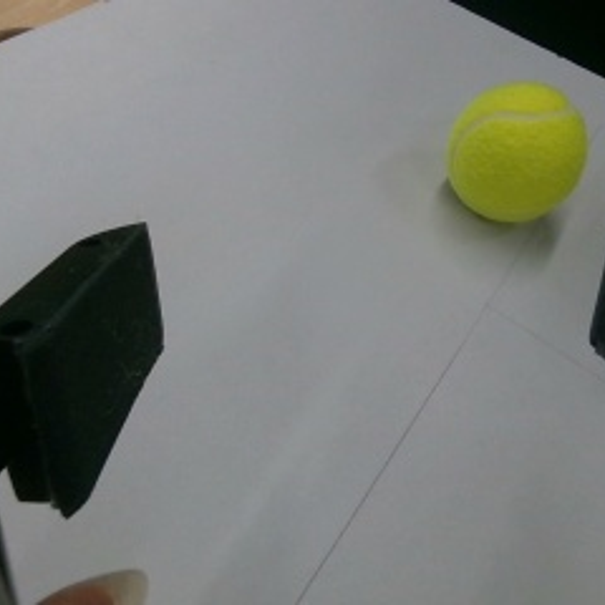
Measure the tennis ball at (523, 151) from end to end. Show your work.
Actual span ≈ 6.2 cm
Edges: (449, 151), (586, 151)
Span in the image = 586 − 449 = 137 px
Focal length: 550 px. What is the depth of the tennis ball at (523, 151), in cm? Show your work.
Depth = focal length × actual span ÷ span in the image = 550 × 6.2 ÷ 137 = 24.9 cm
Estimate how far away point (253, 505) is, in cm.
18.9
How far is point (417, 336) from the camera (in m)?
0.241
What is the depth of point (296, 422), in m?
0.208
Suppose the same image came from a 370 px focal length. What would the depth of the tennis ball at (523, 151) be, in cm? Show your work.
Depth = focal length × actual span ÷ span in the image = 370 × 6.2 ÷ 137 = 16.7 cm
